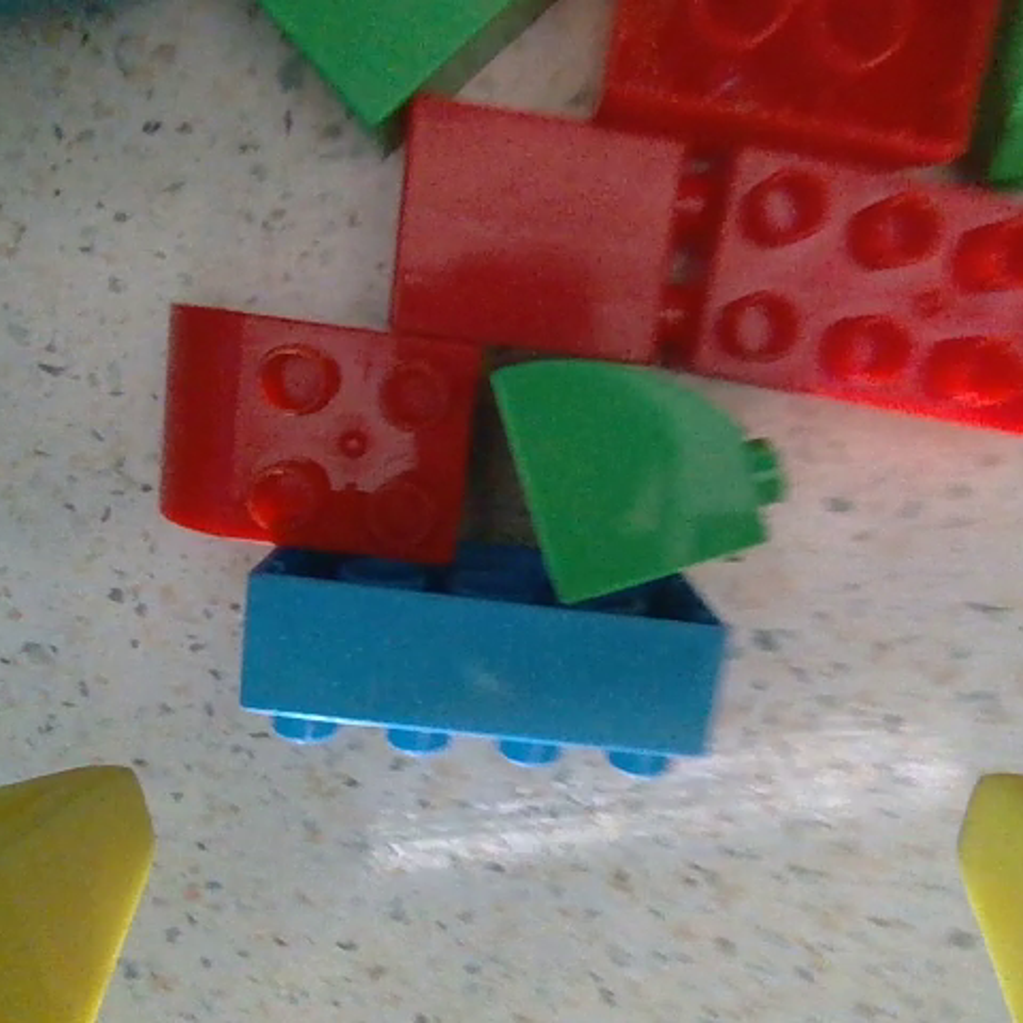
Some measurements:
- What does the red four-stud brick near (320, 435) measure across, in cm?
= 3.1
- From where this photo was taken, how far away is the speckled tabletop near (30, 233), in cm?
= 12.5
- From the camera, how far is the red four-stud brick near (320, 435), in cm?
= 11.4
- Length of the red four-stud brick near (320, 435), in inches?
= 1.7
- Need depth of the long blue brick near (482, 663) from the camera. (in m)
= 0.109
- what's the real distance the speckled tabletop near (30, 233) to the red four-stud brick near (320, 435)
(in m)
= 0.058
